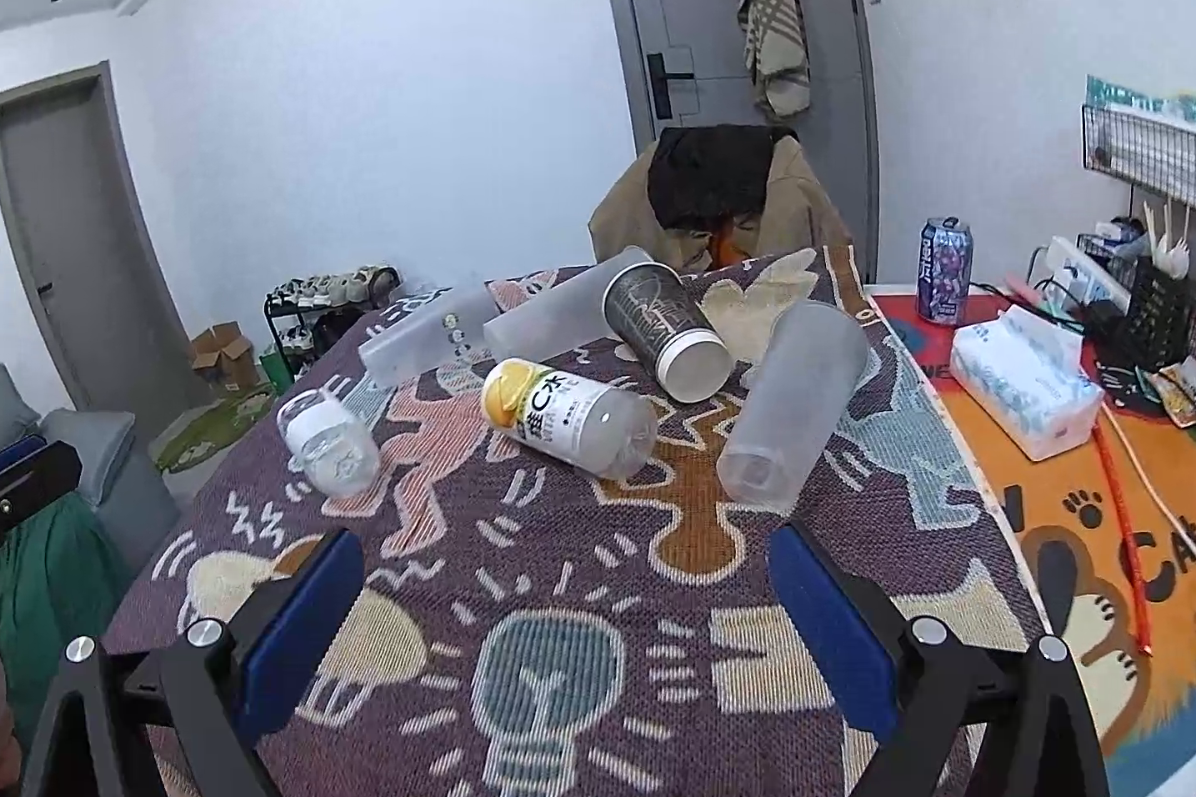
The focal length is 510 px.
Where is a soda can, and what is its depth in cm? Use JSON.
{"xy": [946, 242], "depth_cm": 41.9}
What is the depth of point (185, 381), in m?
2.360
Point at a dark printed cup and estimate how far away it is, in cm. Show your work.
Pixel: (649, 306)
Opposite edges: (635, 355), (700, 309)
Size in pixels = sqrt((700 - 635)^2 + (355 - 309)^2) = 80 px
Real size ≈ 6.9 cm
Distance = focal length * real size / size in pixels = 510 * 6.9 / 80 = 44.0 cm
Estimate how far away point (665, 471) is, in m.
0.362
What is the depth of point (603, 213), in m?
1.168
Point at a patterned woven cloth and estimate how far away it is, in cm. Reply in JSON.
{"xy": [566, 682], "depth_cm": 23.4}
